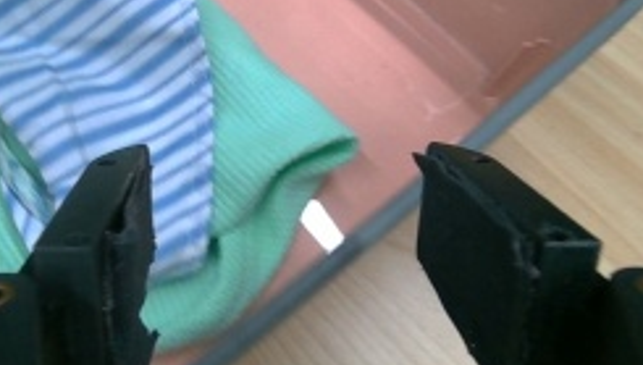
Input: Distance of pixel (x=51, y=240) from the lens (centimeters)?
Output: 6.7 centimeters.
Input: If I'm looking through this camera, how far away is pixel (x=177, y=345) (centimeters)?
Output: 18.5 centimeters.
Input: Which has the larger distance to the camera, pixel (x=290, y=119) or pixel (x=431, y=85)?
Output: Pixel (x=431, y=85).
Input: What is the distance between the camera and pixel (x=581, y=311) (centimeters)?
Output: 7.8 centimeters.
